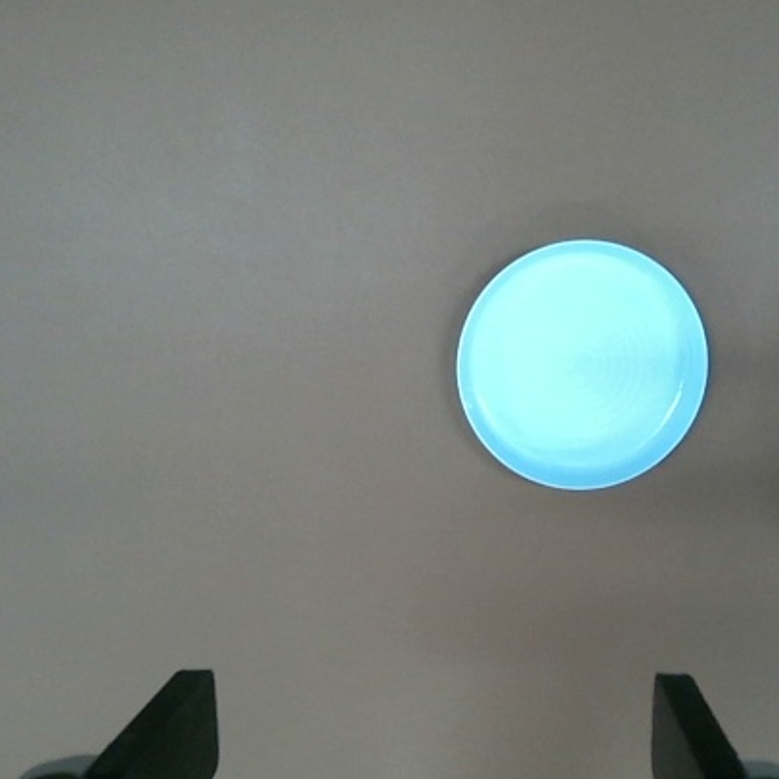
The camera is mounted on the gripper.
### Width of the blue plate at pixel column 582, row 349 please.
A) 7.4 centimetres B) 4.7 centimetres C) 11.7 centimetres D) 18.6 centimetres
D)

